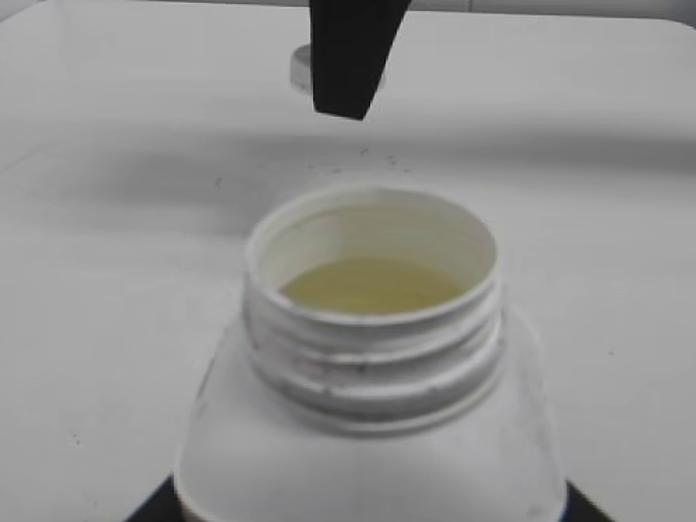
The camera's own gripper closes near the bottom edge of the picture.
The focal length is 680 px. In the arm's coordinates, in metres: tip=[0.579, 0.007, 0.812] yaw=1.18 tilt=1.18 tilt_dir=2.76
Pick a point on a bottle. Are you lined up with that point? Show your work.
Bottle: at (370, 483)
Spot straight below the gripper: below the image
Offset right in the image ~ 0.001 m
Offset up in the image ~ -0.014 m (measured parallel to the ground, though from here the point appears above the landing spot)
Image right, in the arm's axes = (cos(yaw), sin(yaw)) = (cos(1.18), sin(1.18)) = (0.381, 0.925)
Image up, in the arm's axes = (-sin(yaw), cos(yaw)) = (-0.925, 0.381)
Move = offset right * image right + offset up * image up = 0.001 * (0.381, 0.925) + (-0.014) * (-0.925, 0.381) = (0.013, -0.004) m
New position = tip + move = (0.579, 0.007) + (0.013, -0.004) = (0.592, 0.003) m
Length of the move = sqrt(0.013**2 + (-0.004)**2) = 0.014 m
Lined up (within 0.02 m)? 0.014 < 0.02, so yes
